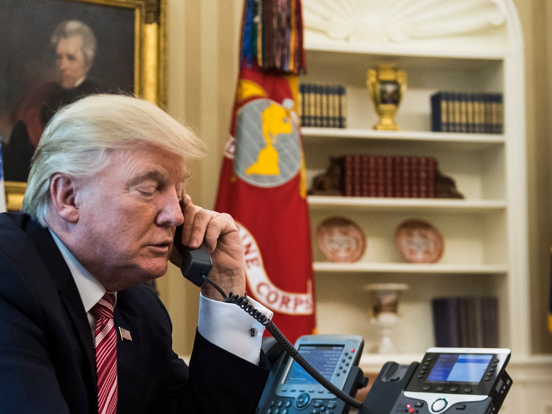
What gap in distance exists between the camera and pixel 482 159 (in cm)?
433

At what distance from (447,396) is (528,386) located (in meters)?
2.80

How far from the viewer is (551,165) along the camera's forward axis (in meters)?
4.32

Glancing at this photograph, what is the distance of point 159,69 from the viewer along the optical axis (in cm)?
367

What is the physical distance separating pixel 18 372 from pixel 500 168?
3.33 m

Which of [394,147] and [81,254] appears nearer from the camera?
[81,254]

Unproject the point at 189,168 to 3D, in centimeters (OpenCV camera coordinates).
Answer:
(-15, -7, 161)

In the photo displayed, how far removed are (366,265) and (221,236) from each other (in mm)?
2240

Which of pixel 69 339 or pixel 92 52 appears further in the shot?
pixel 92 52

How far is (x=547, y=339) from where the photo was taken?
424 cm

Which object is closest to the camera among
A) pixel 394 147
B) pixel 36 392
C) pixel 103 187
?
pixel 36 392

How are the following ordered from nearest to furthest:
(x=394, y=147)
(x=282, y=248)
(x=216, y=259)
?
(x=216, y=259), (x=282, y=248), (x=394, y=147)

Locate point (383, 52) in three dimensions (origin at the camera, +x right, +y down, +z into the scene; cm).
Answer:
(45, -65, 398)

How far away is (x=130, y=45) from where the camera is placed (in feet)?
11.9

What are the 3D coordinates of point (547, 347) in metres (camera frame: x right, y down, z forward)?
(1.18, 0.61, 4.23)

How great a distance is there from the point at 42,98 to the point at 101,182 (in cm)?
214

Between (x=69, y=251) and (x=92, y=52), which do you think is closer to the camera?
(x=69, y=251)

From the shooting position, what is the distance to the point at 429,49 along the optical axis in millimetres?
4071

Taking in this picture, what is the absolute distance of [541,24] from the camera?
435 centimetres

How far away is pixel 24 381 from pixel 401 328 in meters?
3.22

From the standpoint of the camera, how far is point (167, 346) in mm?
1626

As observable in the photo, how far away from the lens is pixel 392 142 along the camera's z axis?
13.6 feet

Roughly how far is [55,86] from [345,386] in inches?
89.0
